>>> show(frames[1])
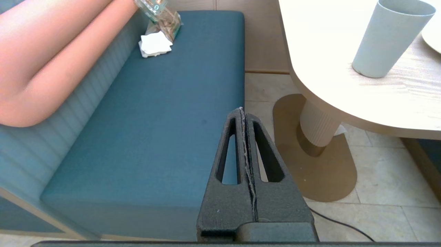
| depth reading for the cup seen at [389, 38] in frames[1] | 34.1 centimetres |
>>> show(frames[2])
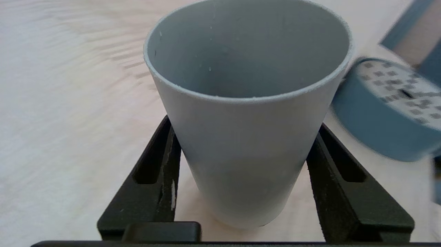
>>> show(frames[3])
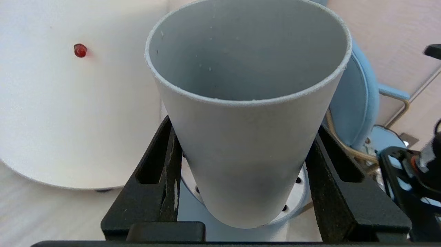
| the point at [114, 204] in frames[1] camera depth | 58.6 centimetres |
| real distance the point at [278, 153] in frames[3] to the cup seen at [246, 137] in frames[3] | 1.7 centimetres |
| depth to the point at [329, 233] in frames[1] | 91.5 centimetres |
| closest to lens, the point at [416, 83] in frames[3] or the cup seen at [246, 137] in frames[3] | the cup seen at [246, 137] in frames[3] |
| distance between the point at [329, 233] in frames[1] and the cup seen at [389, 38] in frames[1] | 83.5 centimetres |
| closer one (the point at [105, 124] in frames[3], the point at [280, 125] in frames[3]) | the point at [280, 125] in frames[3] |
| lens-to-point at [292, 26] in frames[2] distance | 9.9 centimetres |
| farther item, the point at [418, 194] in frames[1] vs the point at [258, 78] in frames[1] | the point at [258, 78] in frames[1] |
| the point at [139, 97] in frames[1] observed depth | 82.4 centimetres |
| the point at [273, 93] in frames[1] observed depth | 145.6 centimetres |
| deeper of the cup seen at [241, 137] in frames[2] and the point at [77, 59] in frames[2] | the point at [77, 59] in frames[2] |
